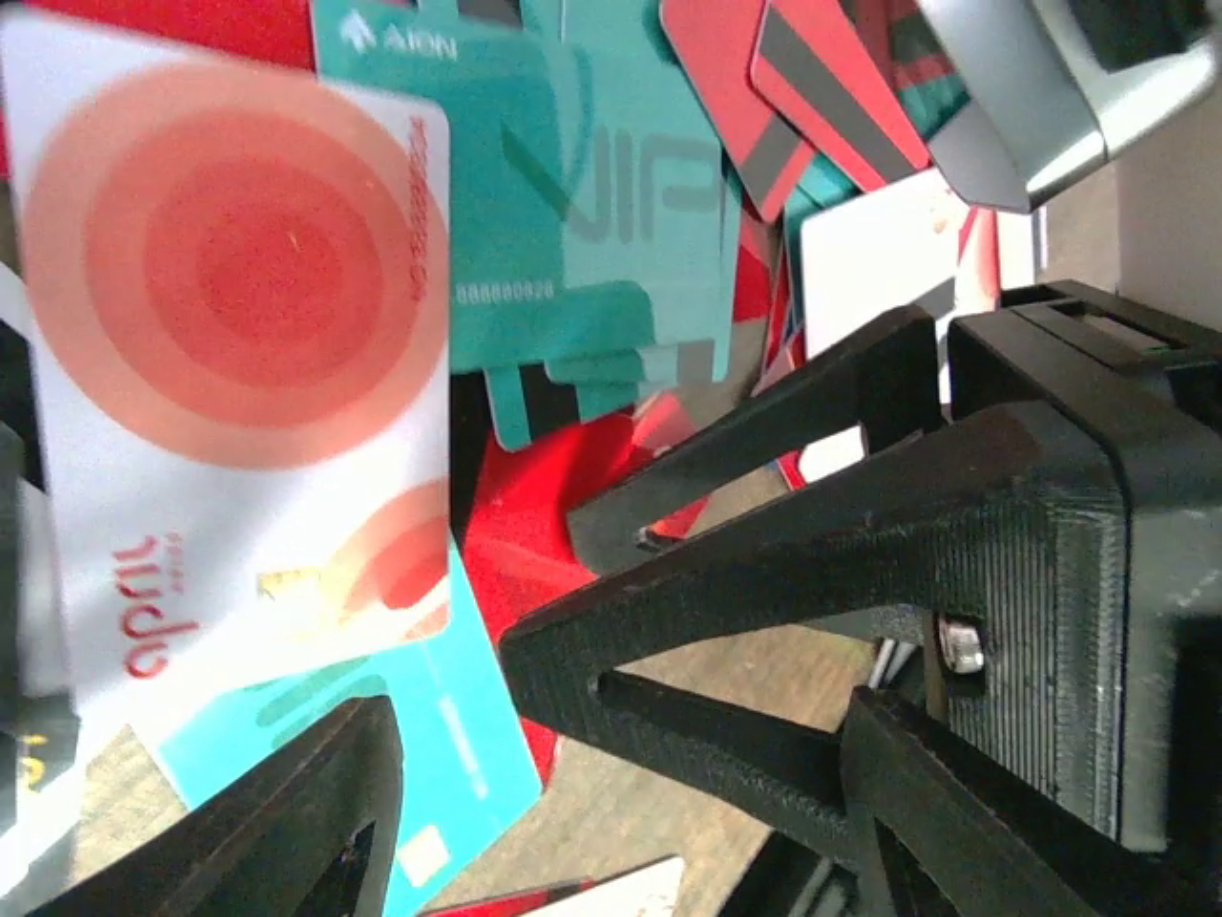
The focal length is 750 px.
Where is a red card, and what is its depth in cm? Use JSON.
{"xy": [711, 33], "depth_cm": 15.1}
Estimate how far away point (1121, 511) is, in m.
0.067
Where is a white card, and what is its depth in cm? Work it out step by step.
Pixel: (235, 237)
Opposite edges: (218, 54), (288, 671)
Apparent size = sqrt((288 - 218)**2 + (671 - 54)**2) = 621 px
Real size ~ 8.8 cm
Depth = focal length * real size / apparent size = 750 * 8.8 / 621 = 10.6 cm
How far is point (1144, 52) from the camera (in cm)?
7.6
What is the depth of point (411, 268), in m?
0.118
